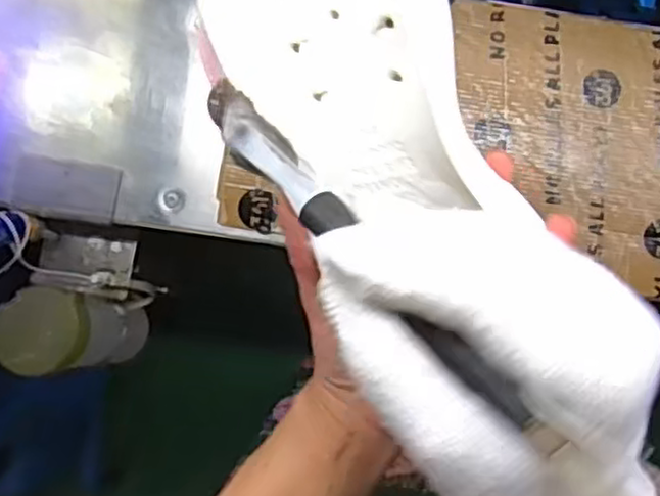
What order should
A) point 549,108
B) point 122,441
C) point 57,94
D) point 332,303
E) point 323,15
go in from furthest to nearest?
point 122,441, point 57,94, point 549,108, point 323,15, point 332,303

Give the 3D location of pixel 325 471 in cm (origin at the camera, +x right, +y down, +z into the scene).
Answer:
(0.1, 10.3, 34.8)

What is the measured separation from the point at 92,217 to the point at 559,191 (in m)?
0.390

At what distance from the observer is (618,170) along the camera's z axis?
570 millimetres

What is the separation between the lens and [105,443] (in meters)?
1.340

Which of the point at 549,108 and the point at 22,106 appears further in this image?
the point at 22,106

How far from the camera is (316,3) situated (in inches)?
10.22

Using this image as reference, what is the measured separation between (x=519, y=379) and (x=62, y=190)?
527 millimetres

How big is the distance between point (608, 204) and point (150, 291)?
44.1cm

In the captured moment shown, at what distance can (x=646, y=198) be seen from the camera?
56.7 cm

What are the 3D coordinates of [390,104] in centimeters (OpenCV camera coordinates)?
(2.4, -5.4, 26.4)

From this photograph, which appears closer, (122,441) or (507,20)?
(507,20)

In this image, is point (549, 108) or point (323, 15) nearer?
point (323, 15)

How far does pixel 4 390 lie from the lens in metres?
1.114

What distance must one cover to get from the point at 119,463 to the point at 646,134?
1100 mm

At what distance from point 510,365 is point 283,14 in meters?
0.155

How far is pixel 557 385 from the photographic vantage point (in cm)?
18.5

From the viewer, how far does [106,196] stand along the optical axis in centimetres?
63.6

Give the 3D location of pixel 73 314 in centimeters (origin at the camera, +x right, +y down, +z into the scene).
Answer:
(-20.5, 5.2, 65.7)

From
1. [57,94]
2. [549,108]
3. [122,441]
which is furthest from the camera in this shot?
[122,441]

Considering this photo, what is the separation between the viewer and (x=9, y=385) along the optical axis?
1.118 m

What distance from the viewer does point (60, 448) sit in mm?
1288

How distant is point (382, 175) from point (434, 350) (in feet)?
0.301
